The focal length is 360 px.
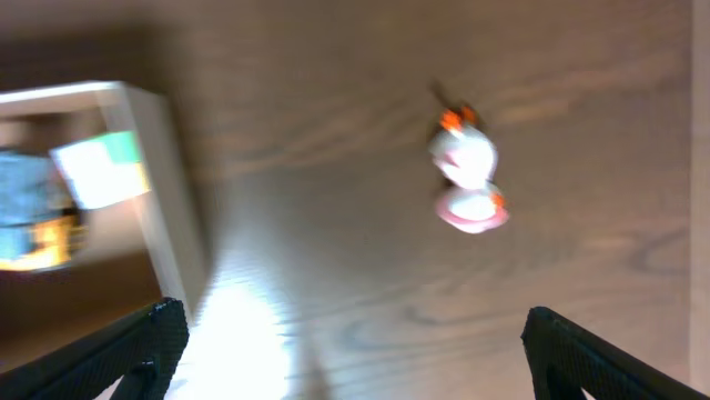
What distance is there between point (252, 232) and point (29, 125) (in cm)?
20.9

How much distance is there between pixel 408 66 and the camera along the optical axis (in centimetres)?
36.4

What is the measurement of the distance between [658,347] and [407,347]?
371mm

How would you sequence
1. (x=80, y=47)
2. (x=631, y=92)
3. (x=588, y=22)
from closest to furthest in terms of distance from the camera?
(x=80, y=47), (x=588, y=22), (x=631, y=92)

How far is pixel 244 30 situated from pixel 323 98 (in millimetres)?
93

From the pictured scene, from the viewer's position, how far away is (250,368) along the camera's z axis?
1.254 feet

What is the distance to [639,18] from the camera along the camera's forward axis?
40.7 cm

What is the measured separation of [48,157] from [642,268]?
0.651 metres

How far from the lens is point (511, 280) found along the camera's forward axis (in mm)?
430

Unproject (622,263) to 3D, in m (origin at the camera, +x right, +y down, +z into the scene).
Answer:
(0.350, 0.084, 0.460)

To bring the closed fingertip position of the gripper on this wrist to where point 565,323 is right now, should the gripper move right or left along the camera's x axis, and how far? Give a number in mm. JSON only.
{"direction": "right", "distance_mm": 48}

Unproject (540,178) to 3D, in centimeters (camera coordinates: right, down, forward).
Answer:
(21.9, -2.3, 41.6)

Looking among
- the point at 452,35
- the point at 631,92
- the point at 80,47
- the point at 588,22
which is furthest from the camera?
the point at 631,92

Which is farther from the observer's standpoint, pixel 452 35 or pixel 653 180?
pixel 653 180

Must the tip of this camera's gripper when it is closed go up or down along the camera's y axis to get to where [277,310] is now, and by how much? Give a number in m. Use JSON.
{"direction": "down", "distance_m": 0.083}

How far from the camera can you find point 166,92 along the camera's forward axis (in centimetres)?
32.4

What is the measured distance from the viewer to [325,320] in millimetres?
391

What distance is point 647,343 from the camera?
490mm

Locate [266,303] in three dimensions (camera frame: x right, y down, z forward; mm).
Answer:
(-89, 110, 375)

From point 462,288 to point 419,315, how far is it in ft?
0.191

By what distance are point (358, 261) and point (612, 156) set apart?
1.090 ft

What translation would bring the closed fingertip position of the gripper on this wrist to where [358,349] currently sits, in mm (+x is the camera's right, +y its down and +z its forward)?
(8, 135, 310)

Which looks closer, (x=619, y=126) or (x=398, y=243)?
(x=398, y=243)

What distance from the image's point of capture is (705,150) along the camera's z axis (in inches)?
17.94

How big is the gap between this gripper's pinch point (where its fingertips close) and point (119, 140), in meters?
0.263

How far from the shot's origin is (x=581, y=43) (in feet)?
1.306

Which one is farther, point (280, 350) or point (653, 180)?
point (653, 180)
